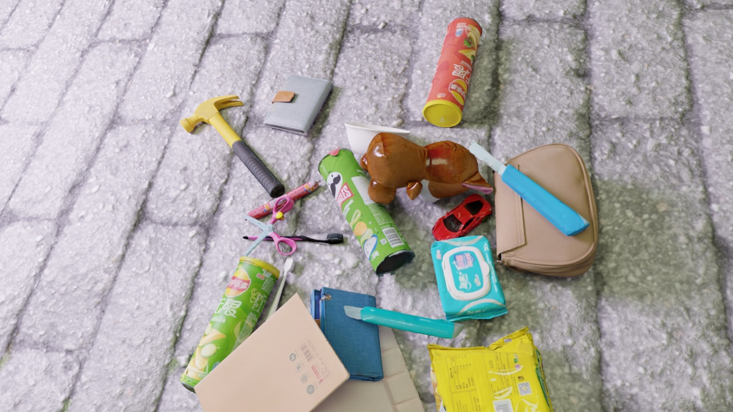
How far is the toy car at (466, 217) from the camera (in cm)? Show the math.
Opposite edges: (435, 240), (486, 200)
Actual size ≈ 10.6 cm
Apparent size = sqrt((486 - 435)^2 + (240 - 200)^2) = 65 px
Focal length ≈ 530 px
Depth = focal length * actual size / apparent size = 530 * 10.6 / 65 = 86.4 cm
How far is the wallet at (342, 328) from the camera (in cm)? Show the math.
Opposite edges: (351, 291), (351, 379)
Actual size ≈ 12.8 cm
Apparent size = 379 - 291 = 88 px
Depth = focal length * actual size / apparent size = 530 * 12.8 / 88 = 77.1 cm
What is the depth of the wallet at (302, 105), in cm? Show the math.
Opposite edges: (312, 77), (283, 130)
Actual size ≈ 12.1 cm
Apparent size = sqrt((312 - 283)^2 + (130 - 77)^2) = 60 px
Depth = focal length * actual size / apparent size = 530 * 12.1 / 60 = 106.9 cm
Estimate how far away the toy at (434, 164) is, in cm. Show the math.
Opposite edges: (362, 169), (476, 158)
Actual size ≈ 18.6 cm
Apparent size = sqrt((476 - 362)^2 + (169 - 158)^2) = 115 px
Depth = focal length * actual size / apparent size = 530 * 18.6 / 115 = 85.7 cm
